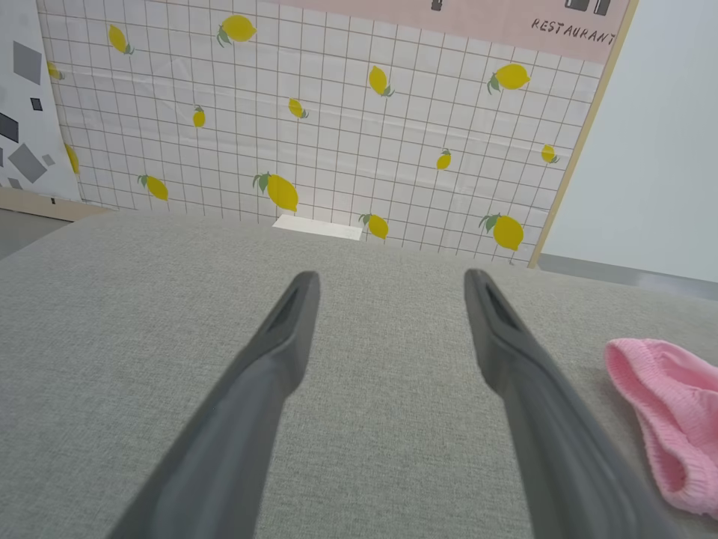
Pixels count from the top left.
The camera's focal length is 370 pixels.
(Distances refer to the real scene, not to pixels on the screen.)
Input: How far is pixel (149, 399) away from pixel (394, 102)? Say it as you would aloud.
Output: seventy-five centimetres
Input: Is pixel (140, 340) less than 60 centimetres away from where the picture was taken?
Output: yes
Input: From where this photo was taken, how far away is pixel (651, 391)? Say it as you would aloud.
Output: twenty-two centimetres
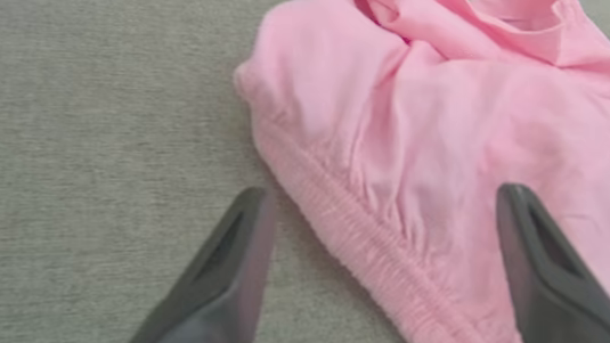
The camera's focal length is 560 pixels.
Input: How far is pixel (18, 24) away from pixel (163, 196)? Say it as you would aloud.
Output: ten centimetres
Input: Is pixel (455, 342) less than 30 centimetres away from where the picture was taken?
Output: yes
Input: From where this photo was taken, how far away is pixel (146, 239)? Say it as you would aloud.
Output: seventeen centimetres
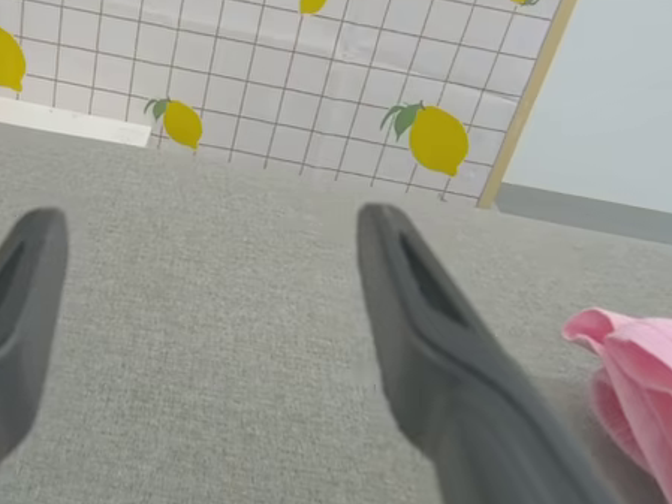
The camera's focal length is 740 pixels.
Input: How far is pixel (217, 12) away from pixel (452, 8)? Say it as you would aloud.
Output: twenty-eight centimetres
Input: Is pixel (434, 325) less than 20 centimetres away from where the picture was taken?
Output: yes
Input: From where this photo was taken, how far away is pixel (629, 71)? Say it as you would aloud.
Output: one hundred ten centimetres
